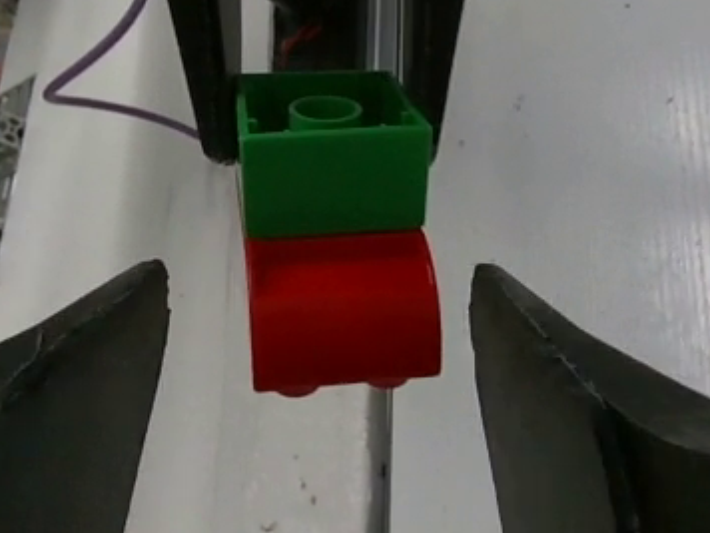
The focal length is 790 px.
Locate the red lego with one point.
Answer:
(342, 306)

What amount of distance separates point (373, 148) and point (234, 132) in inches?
1.31

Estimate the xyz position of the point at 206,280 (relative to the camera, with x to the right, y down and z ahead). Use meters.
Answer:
(-0.110, 0.009, 0.580)

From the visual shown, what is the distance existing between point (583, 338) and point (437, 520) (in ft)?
1.033

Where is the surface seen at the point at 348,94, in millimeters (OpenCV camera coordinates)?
(-1, -33, 149)

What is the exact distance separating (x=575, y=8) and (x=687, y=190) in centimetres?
12.6

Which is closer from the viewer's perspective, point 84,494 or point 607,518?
point 607,518

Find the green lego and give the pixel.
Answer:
(334,156)

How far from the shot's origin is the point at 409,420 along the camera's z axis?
42.5cm

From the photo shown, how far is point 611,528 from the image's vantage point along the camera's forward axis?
0.074 meters

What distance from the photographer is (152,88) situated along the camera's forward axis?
0.699 meters

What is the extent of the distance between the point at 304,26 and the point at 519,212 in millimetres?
234

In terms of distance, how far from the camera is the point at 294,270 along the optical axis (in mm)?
131

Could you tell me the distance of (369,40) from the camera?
0.507 m

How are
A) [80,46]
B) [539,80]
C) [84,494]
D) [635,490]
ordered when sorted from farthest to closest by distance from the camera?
1. [80,46]
2. [539,80]
3. [84,494]
4. [635,490]

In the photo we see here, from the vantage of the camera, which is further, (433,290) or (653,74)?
(653,74)

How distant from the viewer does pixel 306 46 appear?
0.546 m

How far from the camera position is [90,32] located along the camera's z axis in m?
0.805

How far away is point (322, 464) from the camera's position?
0.450 meters
